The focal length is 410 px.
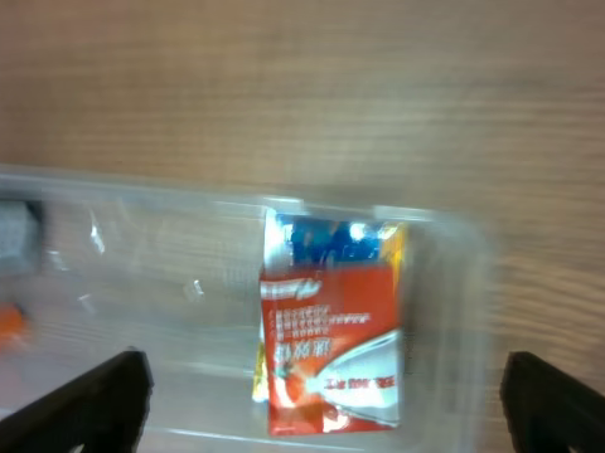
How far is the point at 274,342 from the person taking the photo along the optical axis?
0.211m

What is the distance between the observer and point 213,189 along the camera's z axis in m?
0.282

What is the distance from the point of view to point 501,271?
26.6 cm

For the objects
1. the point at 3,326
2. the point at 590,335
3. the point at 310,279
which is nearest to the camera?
the point at 310,279

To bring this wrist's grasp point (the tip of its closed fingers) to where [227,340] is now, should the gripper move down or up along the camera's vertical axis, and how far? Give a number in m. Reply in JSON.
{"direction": "down", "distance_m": 0.044}

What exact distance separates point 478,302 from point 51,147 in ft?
1.026

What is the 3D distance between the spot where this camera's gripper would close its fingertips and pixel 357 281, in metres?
0.119

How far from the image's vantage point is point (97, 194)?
0.949 feet

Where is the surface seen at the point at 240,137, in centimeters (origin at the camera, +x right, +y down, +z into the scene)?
(-4.2, -6.0, 27.8)

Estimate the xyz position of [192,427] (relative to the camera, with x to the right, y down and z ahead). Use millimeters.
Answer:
(-77, 141, 290)

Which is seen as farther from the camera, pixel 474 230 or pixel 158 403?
pixel 158 403

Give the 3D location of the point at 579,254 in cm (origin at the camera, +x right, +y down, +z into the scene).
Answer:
(18.3, 1.9, 26.0)

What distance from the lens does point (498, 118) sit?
262 millimetres

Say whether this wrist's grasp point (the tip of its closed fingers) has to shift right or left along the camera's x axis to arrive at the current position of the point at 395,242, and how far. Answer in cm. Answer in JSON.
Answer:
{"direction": "right", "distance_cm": 5.0}

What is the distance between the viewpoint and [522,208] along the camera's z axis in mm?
263

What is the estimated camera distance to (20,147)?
293mm

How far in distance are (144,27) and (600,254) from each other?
1.123ft

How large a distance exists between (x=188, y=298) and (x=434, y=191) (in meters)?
0.182

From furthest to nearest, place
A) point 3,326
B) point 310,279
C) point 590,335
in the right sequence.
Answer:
point 3,326 → point 590,335 → point 310,279

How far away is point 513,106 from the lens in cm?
26.0

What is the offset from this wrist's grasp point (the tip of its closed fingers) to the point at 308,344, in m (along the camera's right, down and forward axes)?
(-0.001, 0.026, 0.116)

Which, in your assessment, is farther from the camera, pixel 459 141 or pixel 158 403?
pixel 158 403

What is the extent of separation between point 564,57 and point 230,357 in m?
0.300

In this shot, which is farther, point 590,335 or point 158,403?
point 158,403

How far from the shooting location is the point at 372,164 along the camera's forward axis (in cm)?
27.1

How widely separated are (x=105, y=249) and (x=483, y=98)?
27.7 centimetres

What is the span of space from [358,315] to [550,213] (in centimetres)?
15.3
